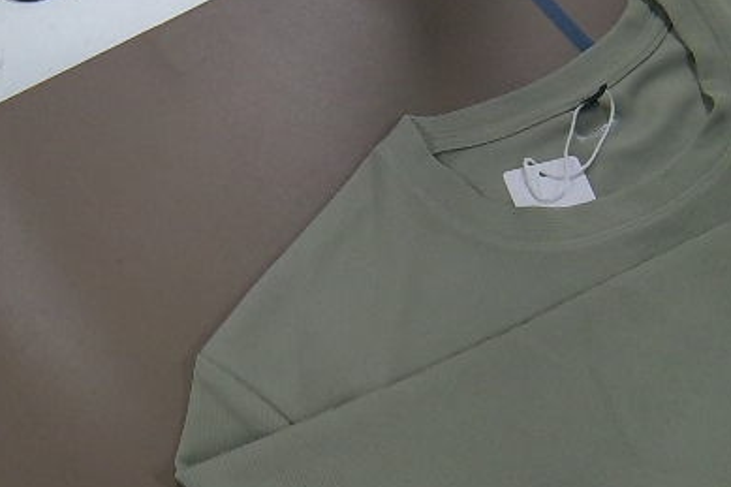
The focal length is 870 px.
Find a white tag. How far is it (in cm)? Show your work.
Position in the image: (547, 173)
Opposite edges: (509, 194), (586, 177)
Size in the image = sqrt((586 - 509)**2 + (194 - 177)**2) = 79 px
Actual size ~ 4.3 cm
Depth = focal length * actual size / size in the image = 870 * 4.3 / 79 = 47.4 cm
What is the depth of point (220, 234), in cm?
42.6
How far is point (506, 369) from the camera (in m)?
0.406
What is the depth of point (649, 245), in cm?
43.9
